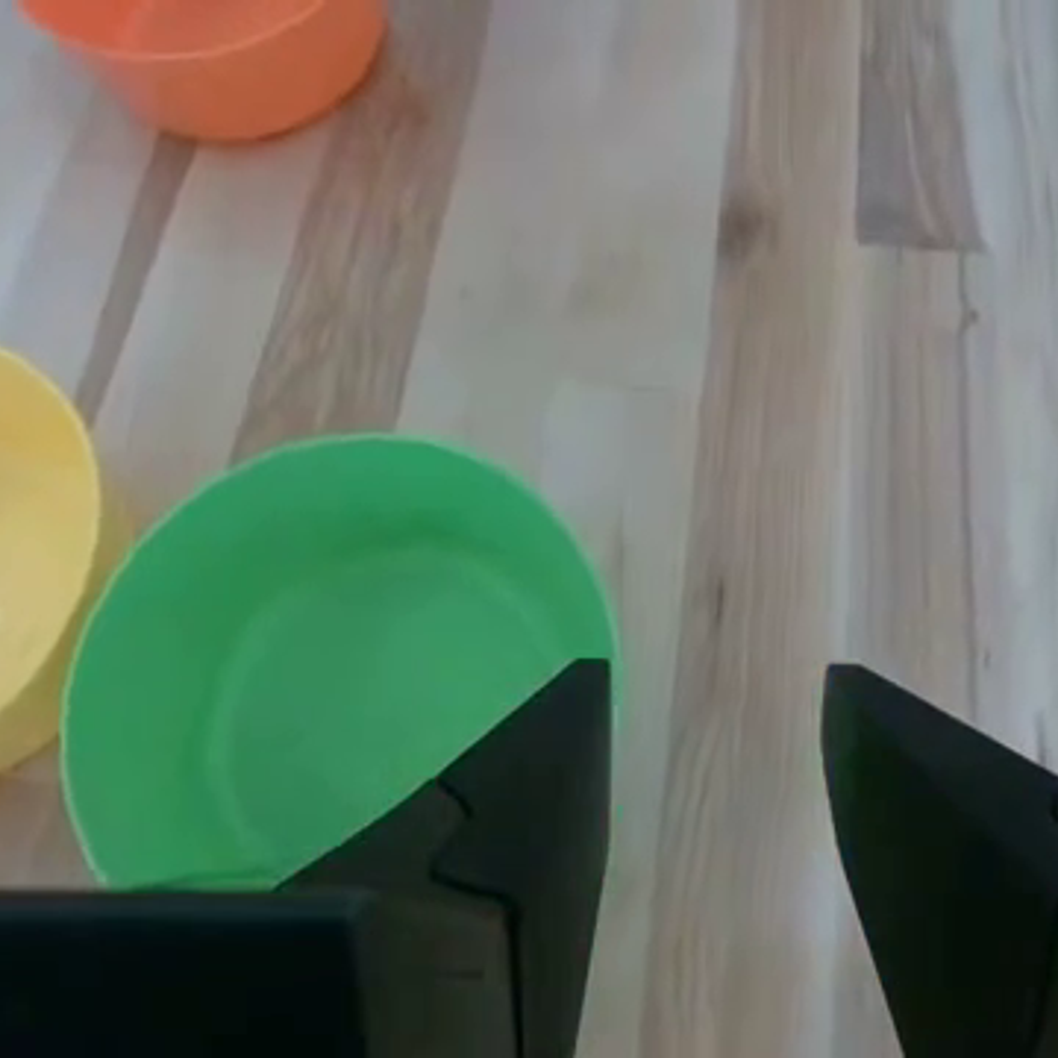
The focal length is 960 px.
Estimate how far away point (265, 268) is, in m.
0.30
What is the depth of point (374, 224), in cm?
30.8
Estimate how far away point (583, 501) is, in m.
0.27
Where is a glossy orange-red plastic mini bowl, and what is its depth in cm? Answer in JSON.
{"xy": [227, 69], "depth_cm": 28.3}
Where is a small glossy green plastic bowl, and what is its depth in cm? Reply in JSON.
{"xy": [351, 603], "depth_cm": 25.7}
